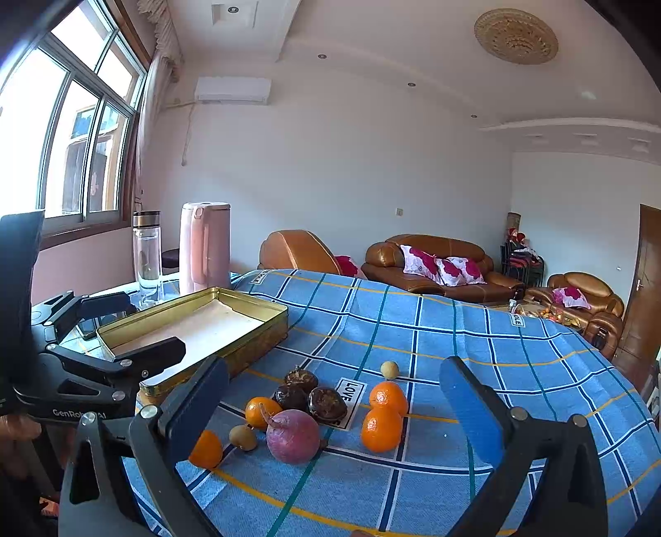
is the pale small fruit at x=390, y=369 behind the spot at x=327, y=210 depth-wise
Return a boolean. false
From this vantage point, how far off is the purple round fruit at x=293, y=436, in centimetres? 17.9 centimetres
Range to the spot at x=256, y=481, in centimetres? 16.2 centimetres
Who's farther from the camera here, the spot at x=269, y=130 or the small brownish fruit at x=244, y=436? the spot at x=269, y=130
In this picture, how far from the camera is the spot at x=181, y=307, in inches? 16.5 inches
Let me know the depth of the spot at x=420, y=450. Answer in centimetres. 21.0 centimetres
